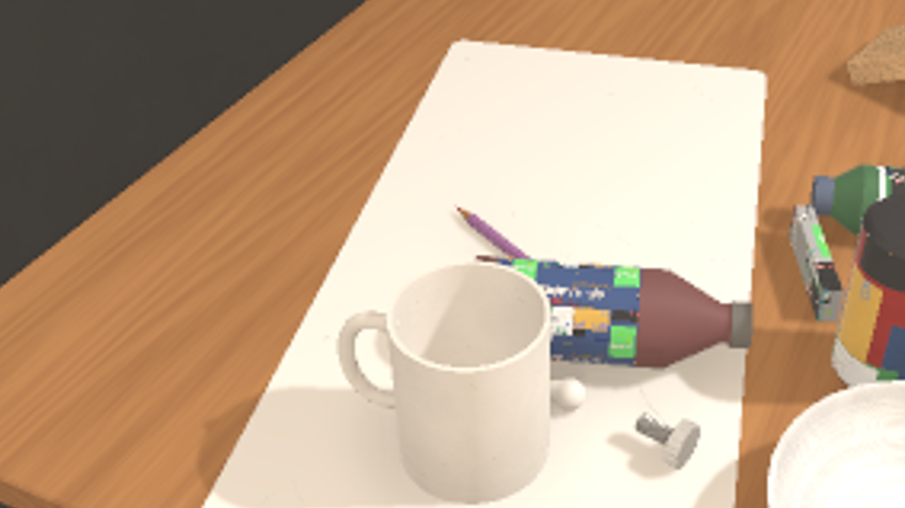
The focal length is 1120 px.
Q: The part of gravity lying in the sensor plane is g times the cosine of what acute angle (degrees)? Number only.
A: 39
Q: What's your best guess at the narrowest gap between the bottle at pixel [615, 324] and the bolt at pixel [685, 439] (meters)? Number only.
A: 0.04
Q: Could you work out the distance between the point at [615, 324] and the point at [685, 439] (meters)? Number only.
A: 0.09
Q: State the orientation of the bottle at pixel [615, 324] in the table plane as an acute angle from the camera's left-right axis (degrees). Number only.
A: 10
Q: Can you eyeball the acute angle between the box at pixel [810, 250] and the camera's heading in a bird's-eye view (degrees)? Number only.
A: 4
